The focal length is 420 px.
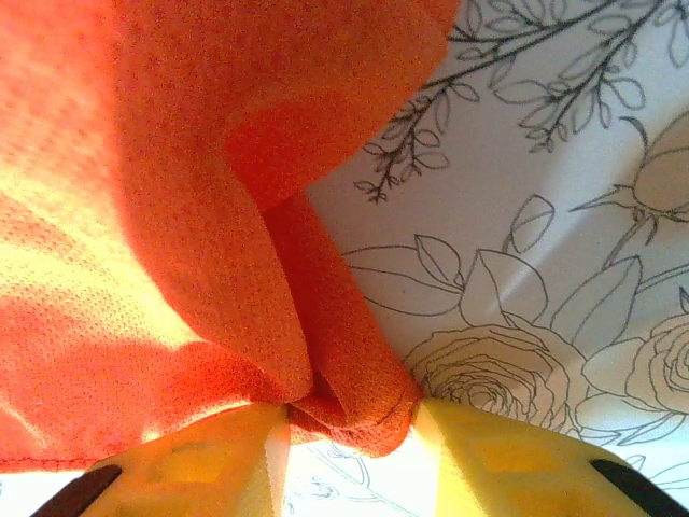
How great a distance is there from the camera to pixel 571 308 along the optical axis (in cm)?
7.5

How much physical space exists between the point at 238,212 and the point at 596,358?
71 millimetres

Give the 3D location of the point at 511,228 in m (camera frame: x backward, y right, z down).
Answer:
(-0.070, 0.027, -0.005)

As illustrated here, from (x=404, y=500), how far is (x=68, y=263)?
9.6 cm

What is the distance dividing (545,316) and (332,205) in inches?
1.72

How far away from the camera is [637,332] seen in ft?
0.247

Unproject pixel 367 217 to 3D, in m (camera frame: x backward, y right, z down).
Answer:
(-0.072, 0.003, -0.007)

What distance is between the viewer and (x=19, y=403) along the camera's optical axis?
0.323ft

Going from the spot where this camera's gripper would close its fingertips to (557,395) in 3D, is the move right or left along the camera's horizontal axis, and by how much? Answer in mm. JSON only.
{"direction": "right", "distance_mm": 41}

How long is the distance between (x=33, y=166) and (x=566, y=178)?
0.082 meters

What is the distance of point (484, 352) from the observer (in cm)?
8.2

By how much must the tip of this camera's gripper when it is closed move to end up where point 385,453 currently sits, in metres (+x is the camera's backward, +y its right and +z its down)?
(-0.003, 0.008, 0.009)

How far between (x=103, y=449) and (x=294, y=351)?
67mm

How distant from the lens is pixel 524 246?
71mm

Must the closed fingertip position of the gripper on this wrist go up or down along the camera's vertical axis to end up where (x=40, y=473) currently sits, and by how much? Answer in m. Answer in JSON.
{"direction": "down", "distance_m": 0.023}

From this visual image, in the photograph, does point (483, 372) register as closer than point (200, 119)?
No

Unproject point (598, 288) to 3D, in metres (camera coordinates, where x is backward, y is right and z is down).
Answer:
(-0.072, 0.043, 0.005)

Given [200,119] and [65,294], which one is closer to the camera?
[200,119]

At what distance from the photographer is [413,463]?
0.329ft

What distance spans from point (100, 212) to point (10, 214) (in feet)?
0.069

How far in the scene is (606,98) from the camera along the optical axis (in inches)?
2.31

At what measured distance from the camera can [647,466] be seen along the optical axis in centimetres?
9.0

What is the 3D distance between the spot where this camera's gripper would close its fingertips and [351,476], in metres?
0.024

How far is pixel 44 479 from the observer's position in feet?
0.405
